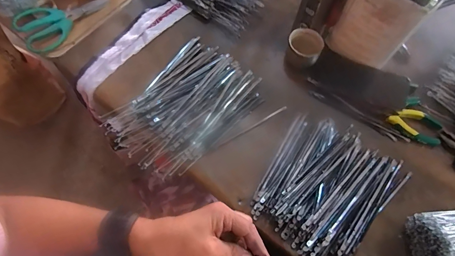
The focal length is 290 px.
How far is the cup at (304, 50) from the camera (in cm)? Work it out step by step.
Edges: (304, 27), (304, 68)
Actual span ≈ 7.7 cm
Span in pixels = 68 - 27 = 41 px
Distance = focal length · actual span / span in pixels = 290 · 7.7 / 41 = 54.5 cm
